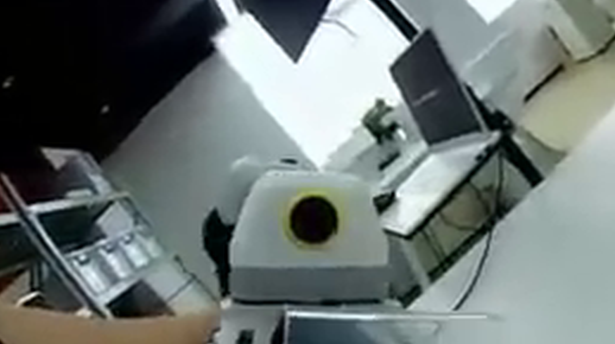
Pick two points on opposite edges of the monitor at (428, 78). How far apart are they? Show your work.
Actual size ≈ 21.9 cm
Endpoints: (411, 43), (457, 136)
Size in the image = √((457 − 411)² + (136 − 43)²) = 104 px
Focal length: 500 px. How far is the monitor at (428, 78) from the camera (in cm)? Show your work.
Distance from the camera = focal length × actual size / size in the image = 500 × 21.9 / 104 = 105.3 cm
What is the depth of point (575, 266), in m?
0.570
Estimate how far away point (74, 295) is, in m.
1.831
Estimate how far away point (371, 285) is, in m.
0.236
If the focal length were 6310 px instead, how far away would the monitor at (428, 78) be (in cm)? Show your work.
Distance from the camera = focal length × actual size / size in the image = 6310 × 21.9 / 104 = 1328.7 cm
